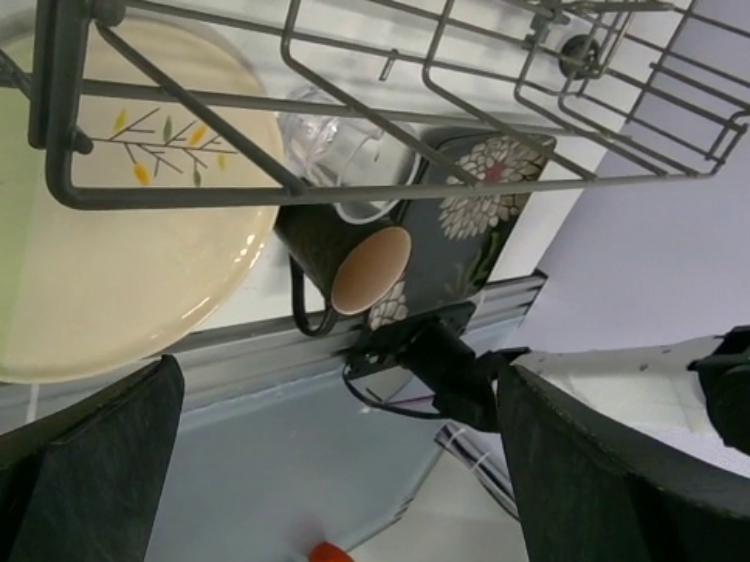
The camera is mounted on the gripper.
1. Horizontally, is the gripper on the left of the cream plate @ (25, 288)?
no
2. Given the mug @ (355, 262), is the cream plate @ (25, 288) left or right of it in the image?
left
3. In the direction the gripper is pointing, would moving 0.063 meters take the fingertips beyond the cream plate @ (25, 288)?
no
